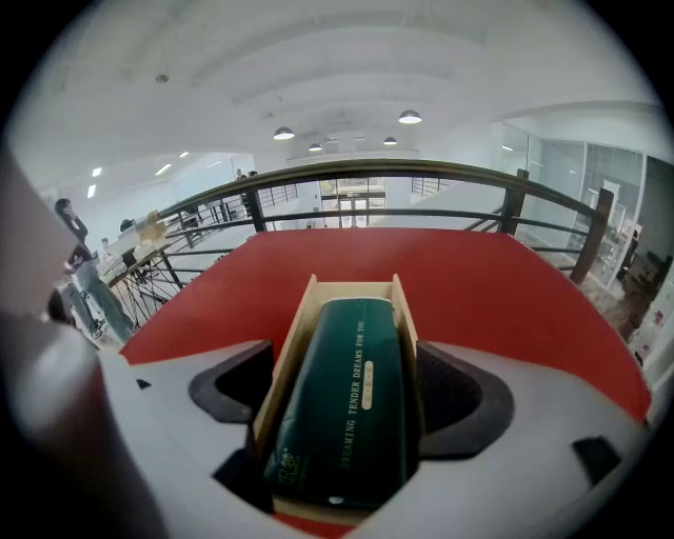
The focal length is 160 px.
Depth of pixel (x=342, y=261) from the viewer?
Answer:
43.0 cm
Depth of pixel (x=409, y=174) from the viewer?
Answer:
62.0 cm
Depth of pixel (x=214, y=290) from the viewer?
Answer:
35.3 cm
Depth of pixel (x=329, y=273) from the viewer?
Answer:
38.5 cm
Depth of pixel (x=475, y=265) from the viewer?
Answer:
35.7 cm
Depth of pixel (x=270, y=246) from the viewer?
Answer:
56.6 cm
Camera-to-pixel (x=261, y=275) range?
Answer:
39.9 cm
